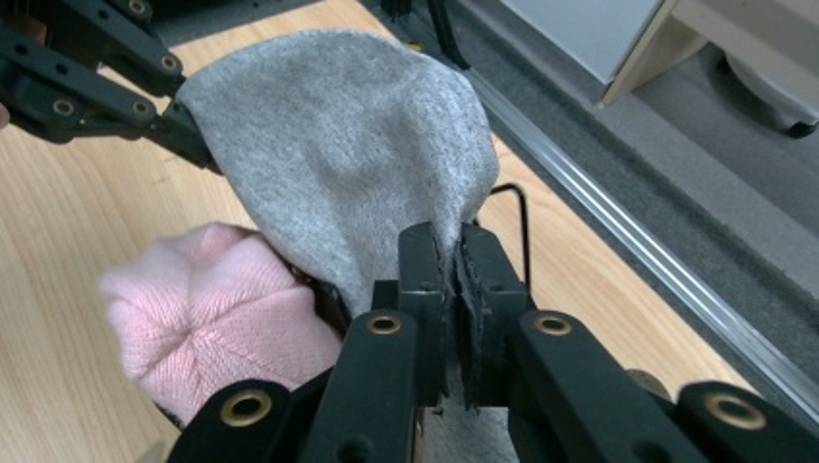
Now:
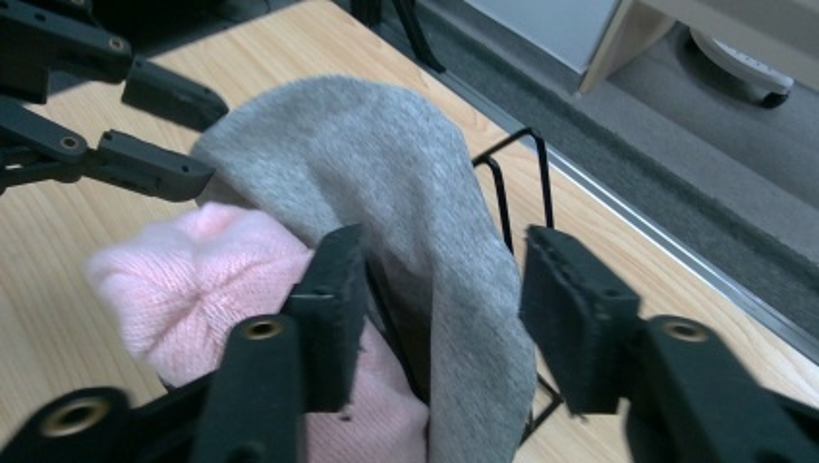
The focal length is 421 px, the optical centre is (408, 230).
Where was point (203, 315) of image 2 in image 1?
[192, 348]
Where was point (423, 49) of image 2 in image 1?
[450, 43]
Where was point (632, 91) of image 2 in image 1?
[656, 107]
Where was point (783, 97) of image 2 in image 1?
[811, 128]
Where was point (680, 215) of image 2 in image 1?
[688, 238]
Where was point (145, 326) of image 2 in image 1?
[141, 357]
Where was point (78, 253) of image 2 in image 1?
[92, 233]
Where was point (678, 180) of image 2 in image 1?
[691, 202]
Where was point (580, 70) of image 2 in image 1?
[605, 81]
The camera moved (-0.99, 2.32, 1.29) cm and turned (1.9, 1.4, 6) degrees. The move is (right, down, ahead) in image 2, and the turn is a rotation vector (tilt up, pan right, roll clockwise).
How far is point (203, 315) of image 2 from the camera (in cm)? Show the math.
Same point in image 1: (192, 348)
Lens distortion: small
With the camera's turn undone = (192, 348) rotated by (-1.9, -1.4, -6) degrees = (191, 388)
Shift in y = 388 − 315 = 73 px
Pixels from centre = 388 − 230 = 158 px
Depth = (focal length × move down − pixels from centre × move ahead) ÷ shift = (421 × 2.32 − 158 × 1.29) ÷ 73 = (976.72 − 203.82) ÷ 73 = 772.9 ÷ 73 = 10.6 cm
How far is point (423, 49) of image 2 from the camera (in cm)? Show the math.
Same point in image 1: (450, 43)
Lens distortion: small
With the camera's turn undone = (450, 43) rotated by (-1.9, -1.4, -6) degrees = (420, 57)
Shift in y = 57 − 49 = 8 px, too small to triangulate
Depth by eye ≈ 137.1 cm
